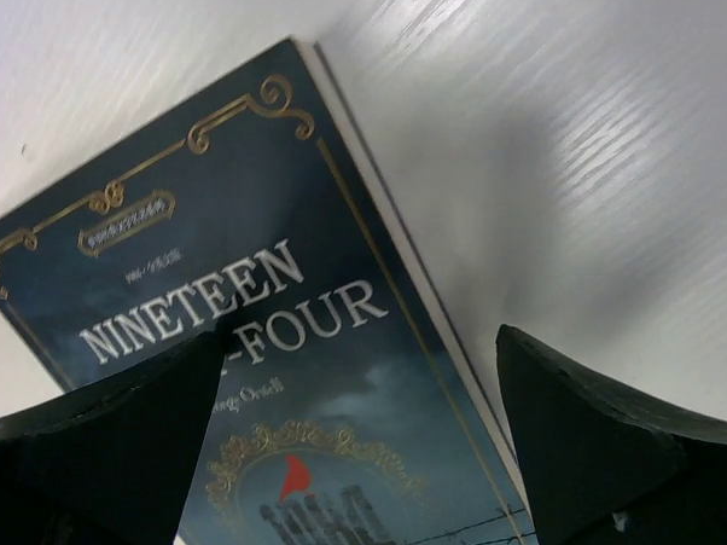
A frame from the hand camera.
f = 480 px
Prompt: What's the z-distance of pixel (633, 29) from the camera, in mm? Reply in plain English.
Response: It's 121 mm away.

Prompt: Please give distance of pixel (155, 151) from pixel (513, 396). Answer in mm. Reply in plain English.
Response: Estimated: 119 mm.

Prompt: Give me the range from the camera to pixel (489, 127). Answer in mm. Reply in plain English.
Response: Close to 135 mm.

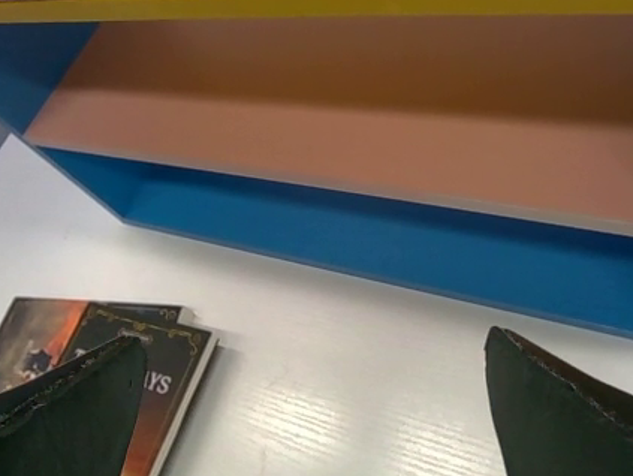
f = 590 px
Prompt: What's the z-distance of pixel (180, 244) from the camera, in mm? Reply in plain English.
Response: It's 569 mm away.

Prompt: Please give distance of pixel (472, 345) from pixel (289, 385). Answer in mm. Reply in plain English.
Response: Estimated: 141 mm.

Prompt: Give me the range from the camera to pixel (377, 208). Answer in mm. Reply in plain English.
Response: Close to 490 mm.

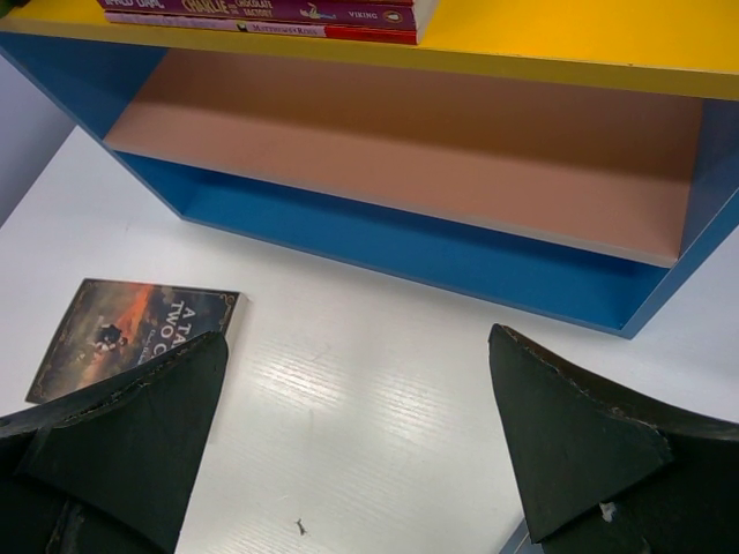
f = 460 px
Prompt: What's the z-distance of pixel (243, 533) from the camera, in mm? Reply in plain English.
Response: It's 388 mm away.

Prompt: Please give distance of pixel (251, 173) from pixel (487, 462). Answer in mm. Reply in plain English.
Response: Estimated: 306 mm.

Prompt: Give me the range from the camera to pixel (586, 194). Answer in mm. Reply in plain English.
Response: Close to 295 mm.

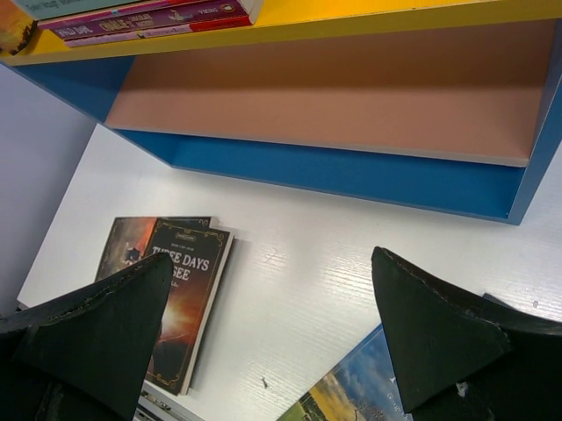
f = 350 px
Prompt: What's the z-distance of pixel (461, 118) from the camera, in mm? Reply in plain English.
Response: It's 256 mm away.

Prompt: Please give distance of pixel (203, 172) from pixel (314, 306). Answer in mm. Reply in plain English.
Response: Estimated: 283 mm.

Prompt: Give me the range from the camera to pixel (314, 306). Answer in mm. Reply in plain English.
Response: Close to 406 mm.

